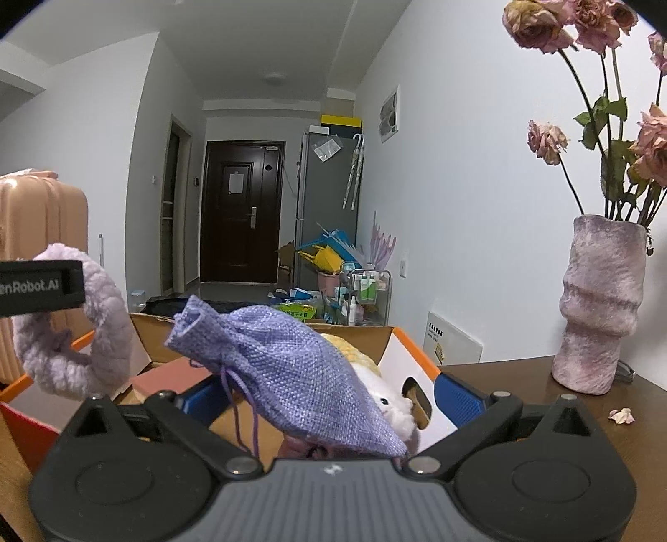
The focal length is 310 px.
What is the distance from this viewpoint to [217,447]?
59mm

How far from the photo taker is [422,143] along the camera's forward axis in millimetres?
1469

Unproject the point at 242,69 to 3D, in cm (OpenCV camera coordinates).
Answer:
(-101.8, -232.0, 289.7)

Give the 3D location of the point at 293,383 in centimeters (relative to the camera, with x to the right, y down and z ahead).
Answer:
(-1.4, 4.0, 10.6)

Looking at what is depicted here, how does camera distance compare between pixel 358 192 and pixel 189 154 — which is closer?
pixel 358 192

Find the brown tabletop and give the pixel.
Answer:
(521,380)

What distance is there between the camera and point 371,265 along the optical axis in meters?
2.24

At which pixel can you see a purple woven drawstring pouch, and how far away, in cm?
[288, 370], 10.8 cm

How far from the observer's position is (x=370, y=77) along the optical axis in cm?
251.8

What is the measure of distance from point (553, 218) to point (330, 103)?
10.622 ft

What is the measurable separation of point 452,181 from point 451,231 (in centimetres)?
20.8

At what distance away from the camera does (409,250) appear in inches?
63.91

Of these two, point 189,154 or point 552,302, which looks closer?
point 552,302

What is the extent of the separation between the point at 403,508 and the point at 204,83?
167.72 inches

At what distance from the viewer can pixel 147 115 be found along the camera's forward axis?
2139mm

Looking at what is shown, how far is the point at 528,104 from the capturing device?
684 mm

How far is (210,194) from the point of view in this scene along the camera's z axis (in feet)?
13.81

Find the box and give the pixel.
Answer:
[400, 354]

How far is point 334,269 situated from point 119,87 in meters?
2.50

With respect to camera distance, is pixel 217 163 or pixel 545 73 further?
pixel 217 163
